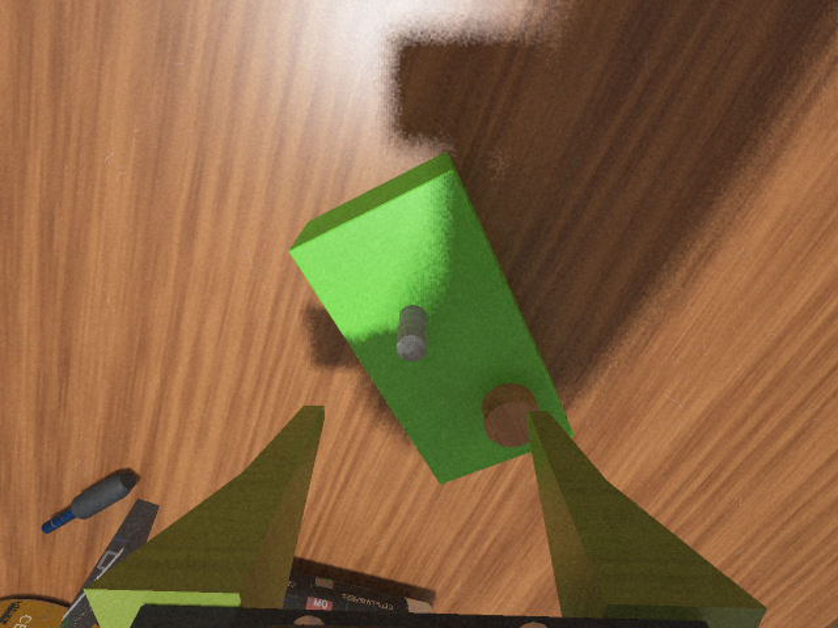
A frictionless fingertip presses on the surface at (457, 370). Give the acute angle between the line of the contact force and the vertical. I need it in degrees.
approximately 0 degrees
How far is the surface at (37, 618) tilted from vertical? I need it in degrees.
approximately 0 degrees
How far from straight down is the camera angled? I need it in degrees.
approximately 27 degrees
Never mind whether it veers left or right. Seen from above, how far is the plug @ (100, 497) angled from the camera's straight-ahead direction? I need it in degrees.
approximately 56 degrees
